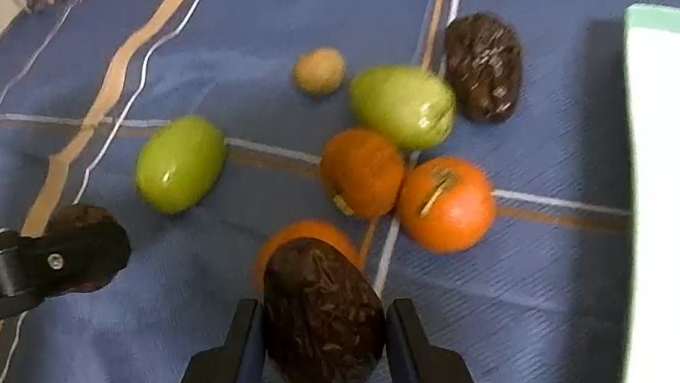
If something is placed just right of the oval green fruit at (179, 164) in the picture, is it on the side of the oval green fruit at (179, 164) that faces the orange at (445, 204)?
Yes.

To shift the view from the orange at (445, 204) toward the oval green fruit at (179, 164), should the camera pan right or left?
Left.

